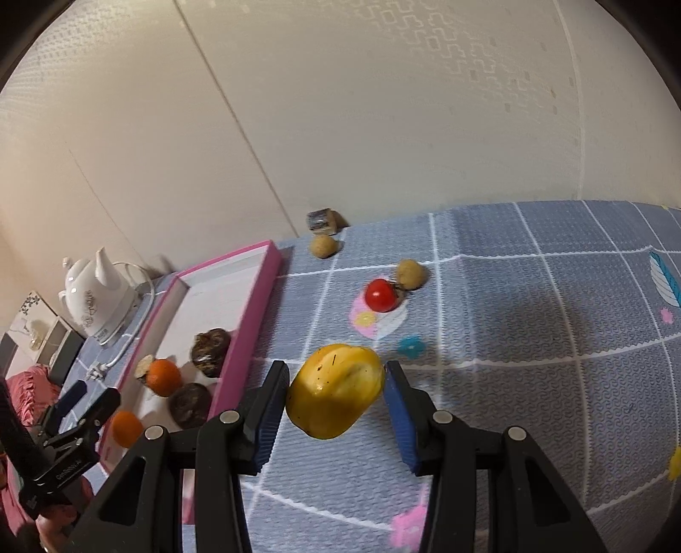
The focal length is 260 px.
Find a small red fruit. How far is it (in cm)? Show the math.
Location: (381, 298)
Endpoints: (373, 280), (388, 311)
Apparent span = sqrt((388 - 373)**2 + (311 - 280)**2) = 34 px
Physical span ~ 2.7 cm
Distance from the camera = focal length * physical span / apparent span = 260 * 2.7 / 34 = 20.6 cm
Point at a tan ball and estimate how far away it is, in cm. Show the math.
Location: (410, 275)
Endpoints: (401, 286), (419, 263)
Apparent span = sqrt((419 - 401)**2 + (286 - 263)**2) = 29 px
Physical span ~ 2.4 cm
Distance from the camera = focal length * physical span / apparent span = 260 * 2.4 / 29 = 21.5 cm
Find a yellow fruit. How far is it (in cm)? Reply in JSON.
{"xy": [341, 379], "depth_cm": 10.1}
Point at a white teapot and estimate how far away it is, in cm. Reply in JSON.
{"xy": [110, 296], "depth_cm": 36.3}
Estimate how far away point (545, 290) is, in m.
0.16
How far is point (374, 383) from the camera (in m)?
0.10
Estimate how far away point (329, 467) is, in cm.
13.8
